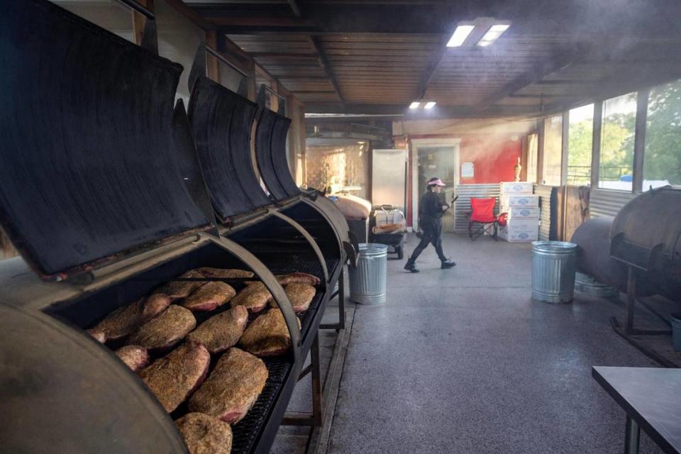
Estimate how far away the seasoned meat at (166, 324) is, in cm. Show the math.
Edges: (130, 344), (183, 306)
True span ≈ 27.3 cm
Apparent span = sqrt((183 - 130)^2 + (344 - 306)^2) = 65 px
Focal length ≈ 420 px
Distance = focal length * true span / apparent span = 420 * 27.3 / 65 = 176.4 cm
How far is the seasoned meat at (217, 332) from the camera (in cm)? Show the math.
Edges: (186, 339), (247, 309)
True span ≈ 29.8 cm
Apparent span = sqrt((247 - 186)^2 + (339 - 309)^2) = 68 px
Distance = focal length * true span / apparent span = 420 * 29.8 / 68 = 184.1 cm
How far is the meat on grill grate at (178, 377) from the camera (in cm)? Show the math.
Edges: (152, 393), (207, 350)
True span ≈ 24.2 cm
Apparent span = sqrt((207 - 152)^2 + (393 - 350)^2) = 70 px
Distance = focal length * true span / apparent span = 420 * 24.2 / 70 = 145.2 cm
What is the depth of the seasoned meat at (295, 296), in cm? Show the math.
Edges: (269, 302), (312, 301)
True span ≈ 23.1 cm
Apparent span = sqrt((312 - 269)^2 + (302 - 301)^2) = 43 px
Distance = focal length * true span / apparent span = 420 * 23.1 / 43 = 225.6 cm
